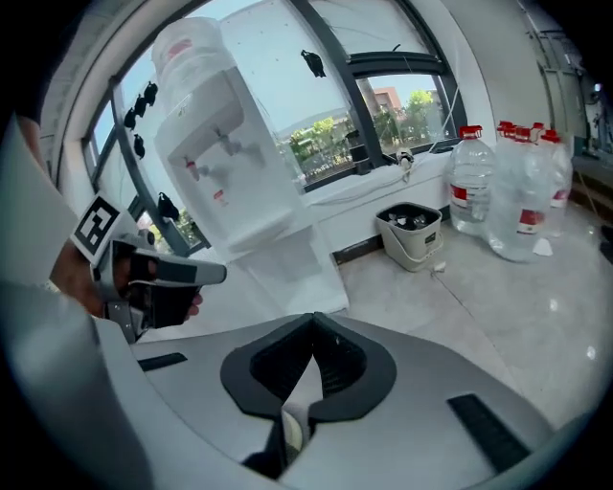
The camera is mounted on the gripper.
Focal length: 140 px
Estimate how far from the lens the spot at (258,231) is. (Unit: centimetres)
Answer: 33.9
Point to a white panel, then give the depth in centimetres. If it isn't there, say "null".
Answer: (297,273), 50.5 centimeters
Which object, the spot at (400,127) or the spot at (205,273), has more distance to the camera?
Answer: spot at (400,127)
